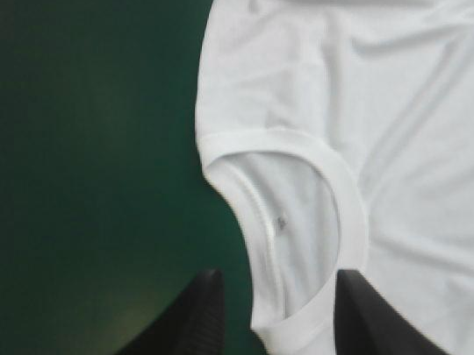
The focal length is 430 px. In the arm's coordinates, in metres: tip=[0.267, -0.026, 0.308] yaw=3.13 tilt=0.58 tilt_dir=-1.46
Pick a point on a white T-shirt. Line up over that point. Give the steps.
White T-shirt: pixel (379, 133)
Spot straight below the gripper: (304, 286)
Error right in the picture ≈ 0.068 m
Error up in the picture ≈ 0.121 m
Picture right, in the arm's axes = (cos(yaw), sin(yaw)) = (cos(3.13), sin(3.13)) = (-1.000, 0.012)
Picture up, in the arm's axes = (-sin(yaw), cos(yaw)) = (-0.012, -1.000)
Move = error right * picture right + error up * picture up = 0.068 * (-1.000, 0.012) + 0.121 * (-0.012, -1.000) = (-0.069, -0.120) m
Goal = tip + move = (0.267, -0.026) + (-0.069, -0.120) = (0.198, -0.146) m
Length of the move = sqrt((-0.069)^2 + (-0.120)^2) = 0.138 m
Lined up already (within 0.02 m)? 0.138 >= 0.02, so no
